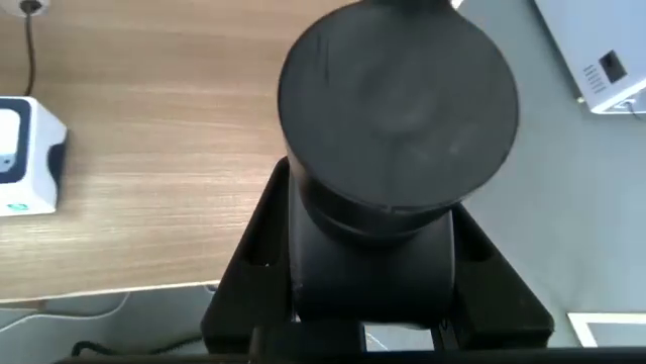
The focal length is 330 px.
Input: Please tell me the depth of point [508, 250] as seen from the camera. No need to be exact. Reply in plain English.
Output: 140 centimeters, roughly.
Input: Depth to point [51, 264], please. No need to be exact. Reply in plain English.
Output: 35 centimeters.
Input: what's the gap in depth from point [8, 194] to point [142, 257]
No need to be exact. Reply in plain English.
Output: Roughly 6 centimeters.
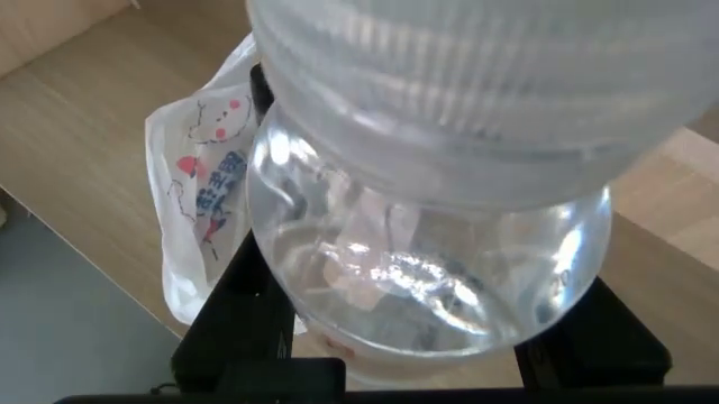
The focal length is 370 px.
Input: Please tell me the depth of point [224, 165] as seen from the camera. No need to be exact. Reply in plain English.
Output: 49 centimeters, roughly.
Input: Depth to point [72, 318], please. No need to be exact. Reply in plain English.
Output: 100 centimeters.
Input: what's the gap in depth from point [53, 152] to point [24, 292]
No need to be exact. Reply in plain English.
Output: Roughly 53 centimeters.
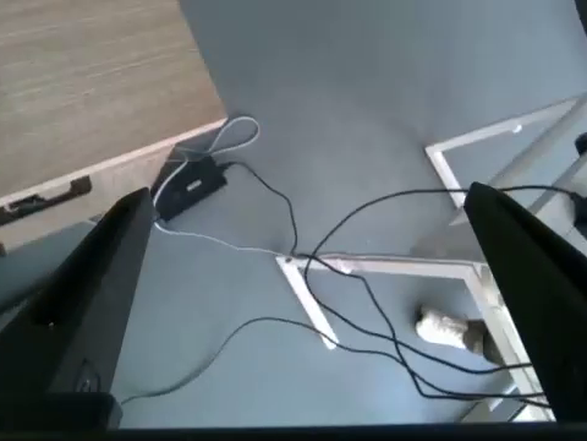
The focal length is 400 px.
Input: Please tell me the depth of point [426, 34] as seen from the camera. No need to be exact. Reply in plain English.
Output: 153 centimeters, roughly.
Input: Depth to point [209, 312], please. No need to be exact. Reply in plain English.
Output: 114 centimeters.
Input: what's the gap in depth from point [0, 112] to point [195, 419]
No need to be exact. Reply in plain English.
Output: Roughly 79 centimeters.
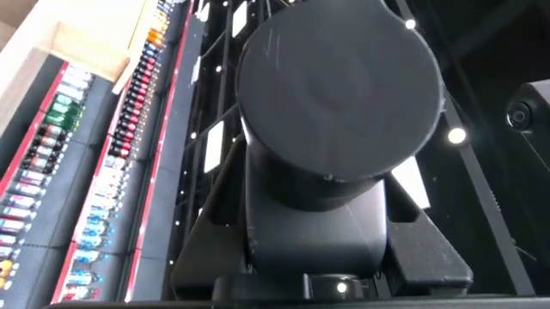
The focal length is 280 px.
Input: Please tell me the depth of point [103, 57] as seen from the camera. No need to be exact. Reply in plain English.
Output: 71 centimeters, roughly.
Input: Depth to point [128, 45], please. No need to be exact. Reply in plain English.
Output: 81 centimeters.
